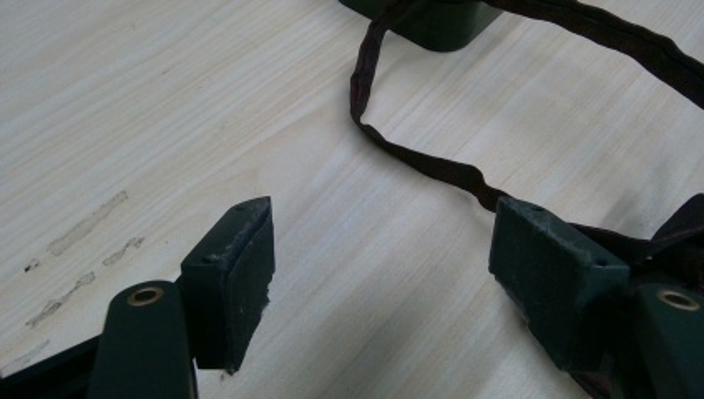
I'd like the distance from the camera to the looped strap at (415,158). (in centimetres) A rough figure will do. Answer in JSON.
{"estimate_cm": 16}
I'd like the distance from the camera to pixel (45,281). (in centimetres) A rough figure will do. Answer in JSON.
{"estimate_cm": 15}
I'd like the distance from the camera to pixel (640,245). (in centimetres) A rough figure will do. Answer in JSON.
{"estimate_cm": 10}
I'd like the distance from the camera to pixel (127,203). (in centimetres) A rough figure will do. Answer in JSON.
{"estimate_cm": 16}
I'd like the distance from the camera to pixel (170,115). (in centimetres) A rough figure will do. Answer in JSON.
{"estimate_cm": 19}
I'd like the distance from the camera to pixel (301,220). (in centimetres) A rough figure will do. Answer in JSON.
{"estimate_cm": 16}
